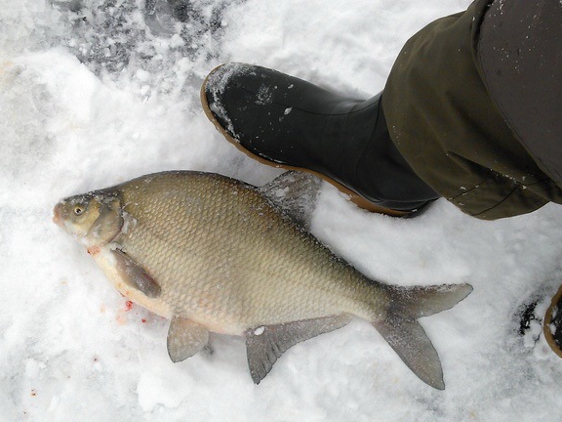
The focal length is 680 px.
**Question:** Determine whether the black rubber boot near (313, 134) is narrower than 2 in. (yes/no)
**Answer:** no

**Question:** From the camera, how far is the boot sole near (284, 166)? Give it in inches. Leave out the unit.
**Answer:** 32.4

**Question:** Depth to the black rubber boot near (313, 134), please. Give it in inches. Leave out the unit.
**Answer:** 30.3

